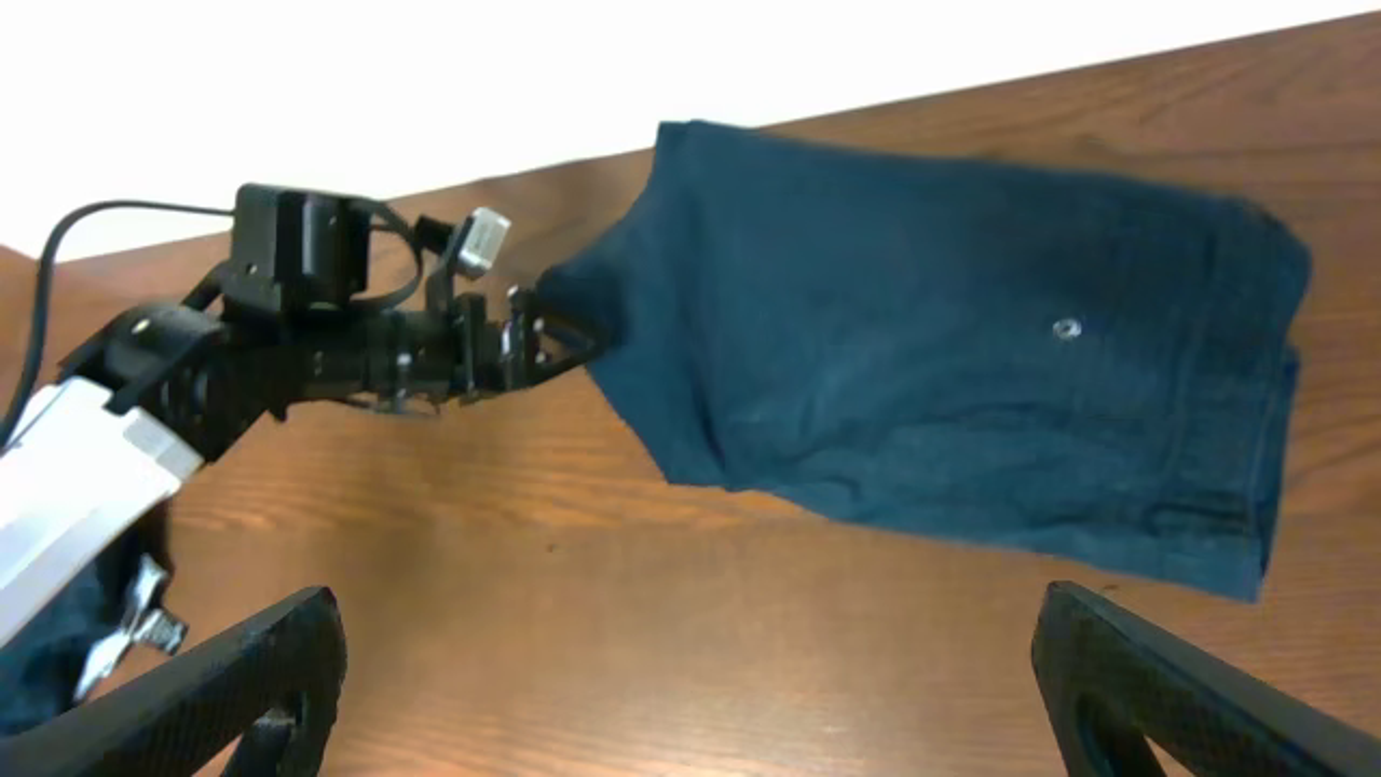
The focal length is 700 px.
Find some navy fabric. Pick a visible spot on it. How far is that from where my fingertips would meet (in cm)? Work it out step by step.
Where the fingertips would meet: at (682, 642), depth ≈ 9.5 cm
Navy fabric: at (836, 292), depth ≈ 51.8 cm
Ahead = object depth − fingertip depth = 51.8 − 9.5 = 42.3 cm
Right of the fingertips ≈ 11.3 cm
Down from the fingertips ≈ -10.3 cm
Straight-line distance = √(ahead² + right² + down²) = √(42.3² + 11.3² + (-10.3)²) = 45.0 cm
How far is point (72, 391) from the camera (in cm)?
33.2
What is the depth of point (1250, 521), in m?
0.388
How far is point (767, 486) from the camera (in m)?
0.497
